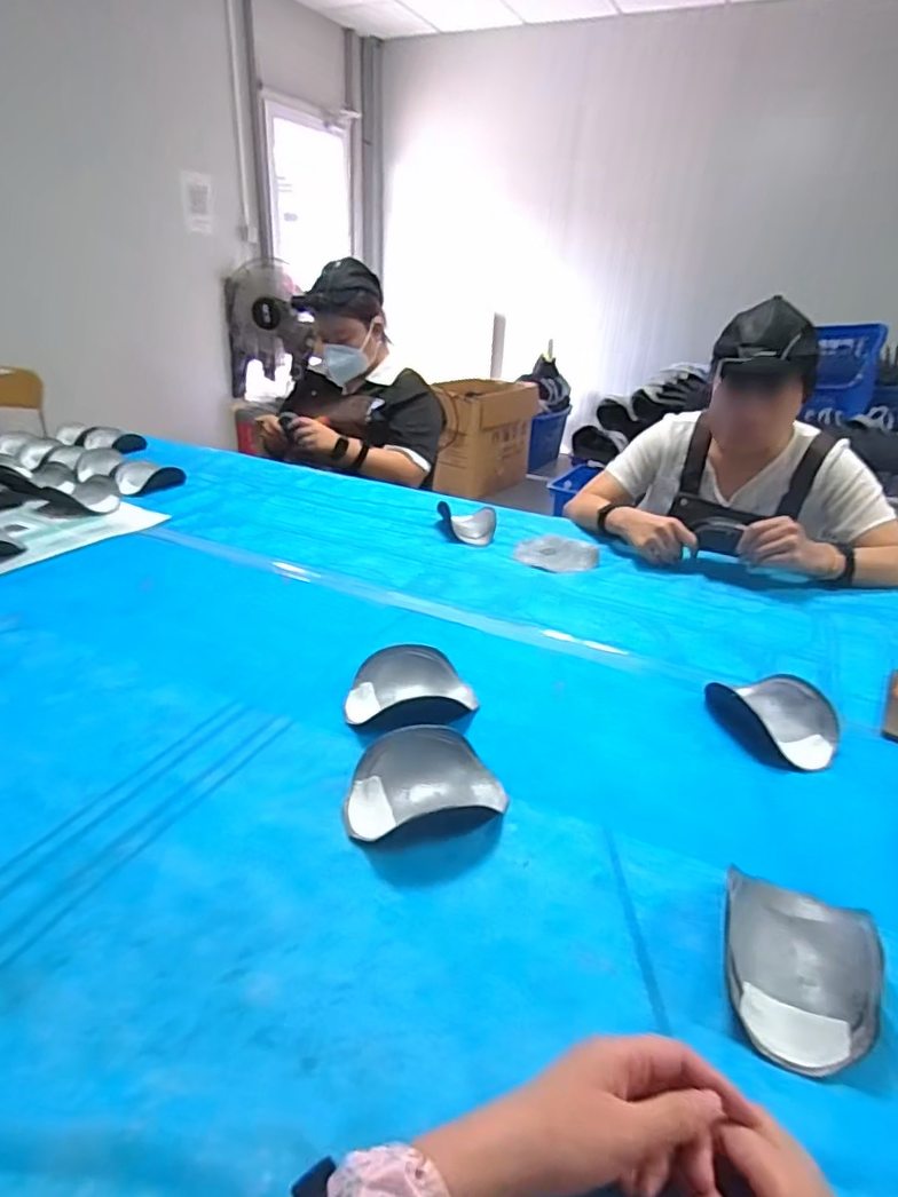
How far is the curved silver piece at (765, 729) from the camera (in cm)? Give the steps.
Opposite edges: (705, 705), (840, 732)
Physical span: about 15.1 cm
Span in the image = sqrt((840 - 705)^2 + (732 - 705)^2) = 138 px
Focal length: about 660 px
Distance = focal length * physical span / span in the image = 660 * 15.1 / 138 = 72.2 cm
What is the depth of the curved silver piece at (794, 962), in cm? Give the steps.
Opposite edges: (804, 894), (804, 1076)
Physical span: about 12.9 cm
Span in the image = 1076 - 894 = 182 px
Distance = focal length * physical span / span in the image = 660 * 12.9 / 182 = 46.8 cm
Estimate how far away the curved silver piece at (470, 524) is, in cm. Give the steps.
Opposite edges: (440, 524), (496, 524)
Physical span: about 10.5 cm
Span in the image = 496 - 440 = 56 px
Distance = focal length * physical span / span in the image = 660 * 10.5 / 56 = 123.8 cm
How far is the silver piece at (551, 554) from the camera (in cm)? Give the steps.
Opposite edges: (513, 554), (599, 554)
Physical span: about 14.9 cm
Span in the image = 599 - 513 = 86 px
Distance = focal length * physical span / span in the image = 660 * 14.9 / 86 = 114.3 cm
